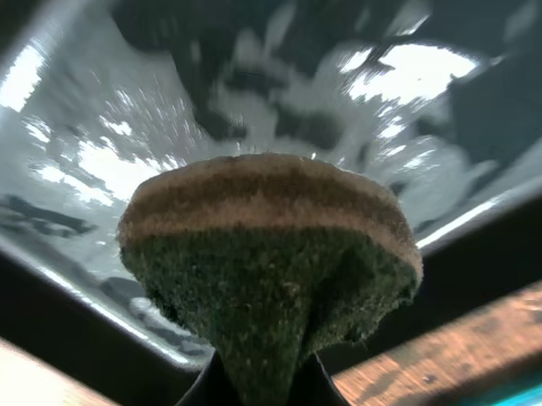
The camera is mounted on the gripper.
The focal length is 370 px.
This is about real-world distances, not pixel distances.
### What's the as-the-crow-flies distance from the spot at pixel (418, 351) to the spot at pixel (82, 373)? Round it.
Straight-line distance, the spot at pixel (418, 351) to the spot at pixel (82, 373): 19 centimetres.

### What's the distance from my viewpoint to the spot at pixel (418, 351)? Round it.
Seen from the camera, the spot at pixel (418, 351) lies at a depth of 22 centimetres.

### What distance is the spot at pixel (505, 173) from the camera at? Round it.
The distance from the camera to the spot at pixel (505, 173) is 15 centimetres.

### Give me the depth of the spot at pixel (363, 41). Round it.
The distance between the lens and the spot at pixel (363, 41) is 13 centimetres.

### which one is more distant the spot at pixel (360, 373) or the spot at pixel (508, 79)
When the spot at pixel (360, 373) and the spot at pixel (508, 79) are compared by camera distance, the farther is the spot at pixel (360, 373).

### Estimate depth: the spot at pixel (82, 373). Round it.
Measured from the camera, the spot at pixel (82, 373) is 18 centimetres away.

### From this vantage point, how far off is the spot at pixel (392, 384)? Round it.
From the lens, the spot at pixel (392, 384) is about 24 centimetres away.

